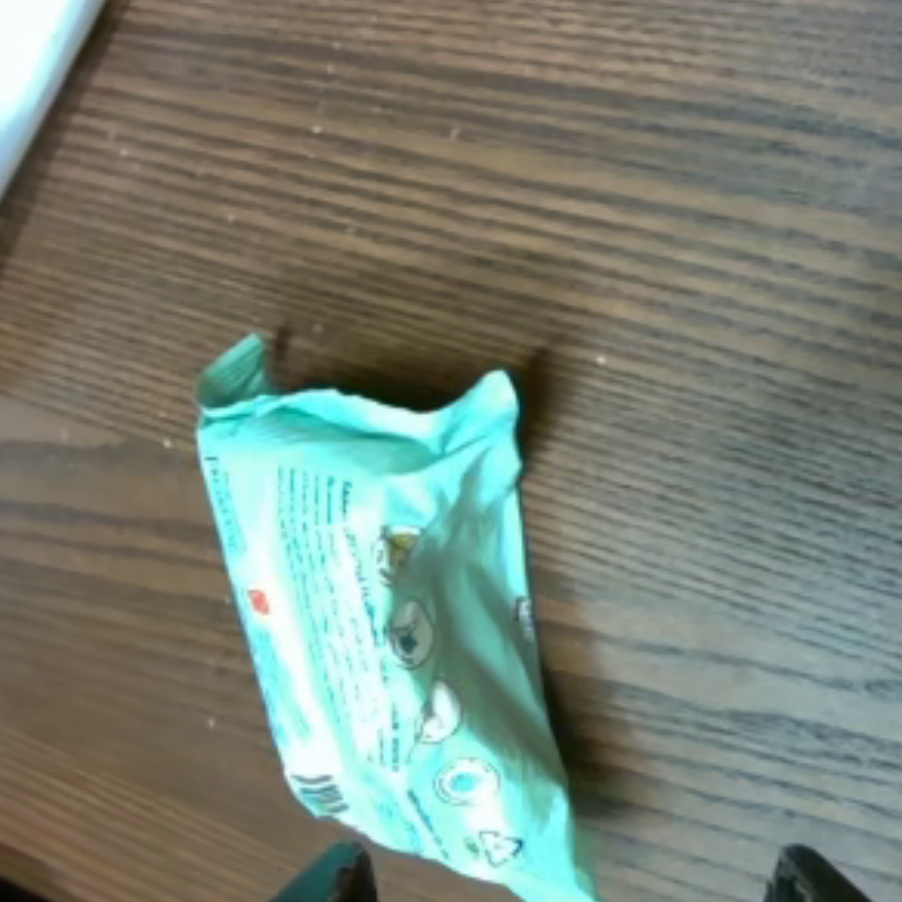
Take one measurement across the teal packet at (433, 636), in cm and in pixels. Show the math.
Real size: about 5.5 cm
Opposite edges: (258, 667), (532, 620)
Apparent size = sqrt((532 - 258)^2 + (667 - 620)^2) = 278 px
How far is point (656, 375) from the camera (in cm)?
17.4
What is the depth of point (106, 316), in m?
0.219
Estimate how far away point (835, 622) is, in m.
0.182
